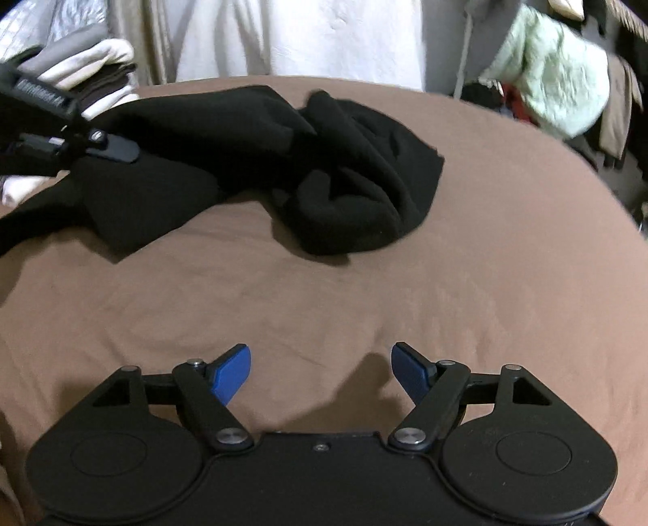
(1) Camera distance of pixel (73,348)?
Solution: I'd say 6 inches.
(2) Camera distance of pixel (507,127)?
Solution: I'd say 20 inches.
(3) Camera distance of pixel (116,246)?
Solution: I'd say 8 inches.
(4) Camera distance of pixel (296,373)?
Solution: I'd say 6 inches.
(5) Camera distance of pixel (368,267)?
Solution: I'd say 8 inches.
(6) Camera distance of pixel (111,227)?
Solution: I'd say 8 inches.
